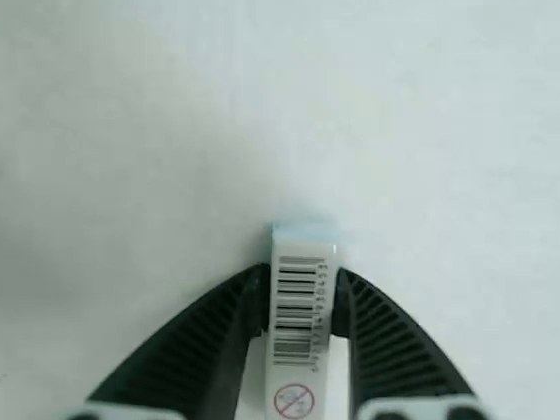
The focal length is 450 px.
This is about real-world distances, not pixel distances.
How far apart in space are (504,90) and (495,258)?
2.07 inches

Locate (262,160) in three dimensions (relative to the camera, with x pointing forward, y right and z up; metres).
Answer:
(0.132, -0.005, 0.014)

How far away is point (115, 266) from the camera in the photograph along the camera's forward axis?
13.7 centimetres

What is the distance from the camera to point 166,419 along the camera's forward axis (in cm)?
7.6

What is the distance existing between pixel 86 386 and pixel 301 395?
0.069m

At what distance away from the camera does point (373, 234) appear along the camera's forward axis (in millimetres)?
139

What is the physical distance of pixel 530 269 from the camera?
14.4 centimetres

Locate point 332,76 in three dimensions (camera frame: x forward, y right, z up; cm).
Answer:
(12.8, 1.5, 3.8)

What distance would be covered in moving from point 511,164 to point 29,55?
0.461ft

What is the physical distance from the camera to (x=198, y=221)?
0.444ft

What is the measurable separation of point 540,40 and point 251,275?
107 mm

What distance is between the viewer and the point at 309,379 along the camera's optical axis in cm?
13.1

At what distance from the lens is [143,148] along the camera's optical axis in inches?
5.11

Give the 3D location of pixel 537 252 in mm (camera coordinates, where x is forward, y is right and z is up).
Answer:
(143, 84, -14)

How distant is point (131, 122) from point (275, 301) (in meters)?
0.064

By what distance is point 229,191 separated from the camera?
134 millimetres

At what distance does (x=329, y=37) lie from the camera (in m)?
0.125

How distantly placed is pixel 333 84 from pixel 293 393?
0.091 meters
